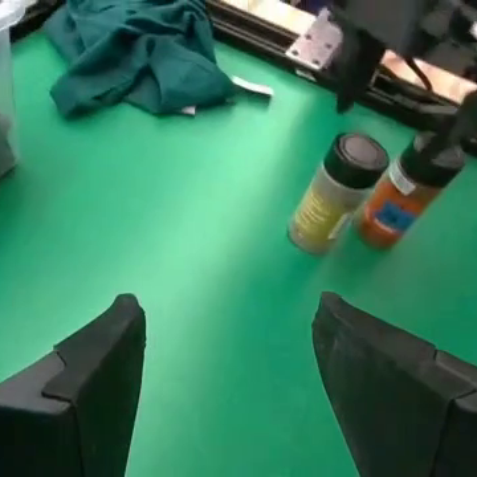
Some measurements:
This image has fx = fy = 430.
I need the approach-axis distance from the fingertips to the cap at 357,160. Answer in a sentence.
Projected onto the approach axis, the distance from the fingertips to the cap at 357,160 comes to 0.217 metres.
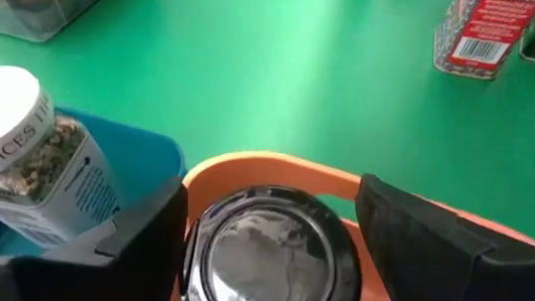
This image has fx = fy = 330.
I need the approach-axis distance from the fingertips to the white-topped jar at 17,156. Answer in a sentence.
Projected onto the approach axis, the distance from the fingertips to the white-topped jar at 17,156 comes to 0.014 metres.
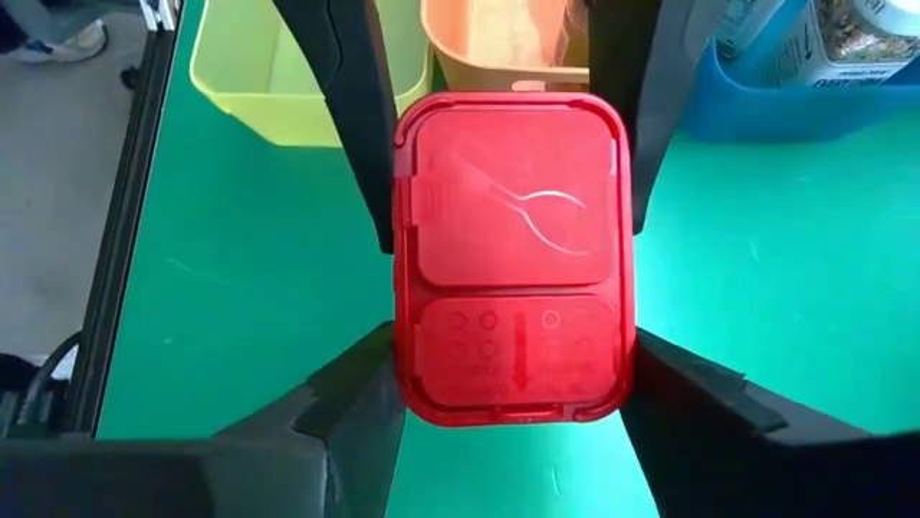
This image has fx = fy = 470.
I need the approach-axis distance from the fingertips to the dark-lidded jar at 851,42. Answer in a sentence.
Projected onto the approach axis, the distance from the fingertips to the dark-lidded jar at 851,42 comes to 0.143 metres.
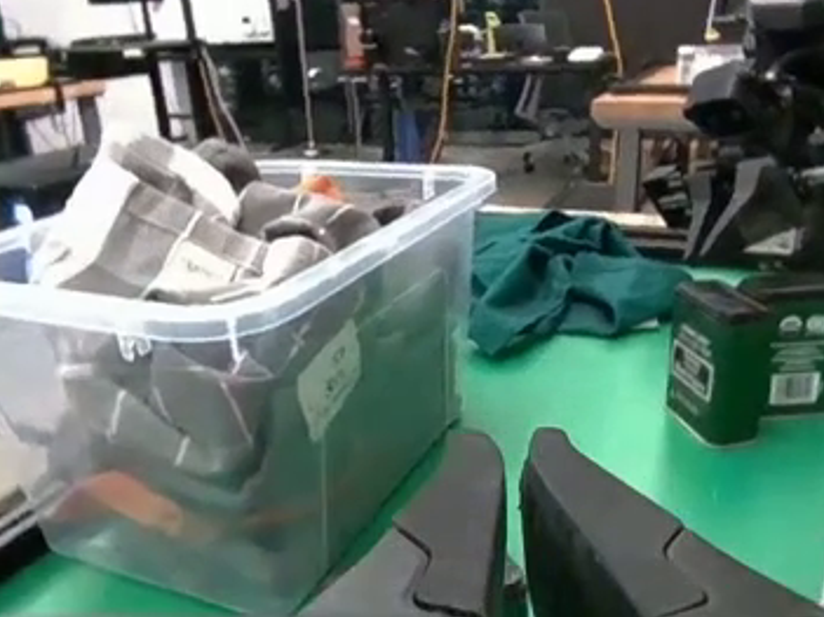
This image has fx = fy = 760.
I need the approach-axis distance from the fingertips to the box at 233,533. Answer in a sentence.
Projected onto the approach axis, the distance from the fingertips to the box at 233,533 comes to 0.171 metres.
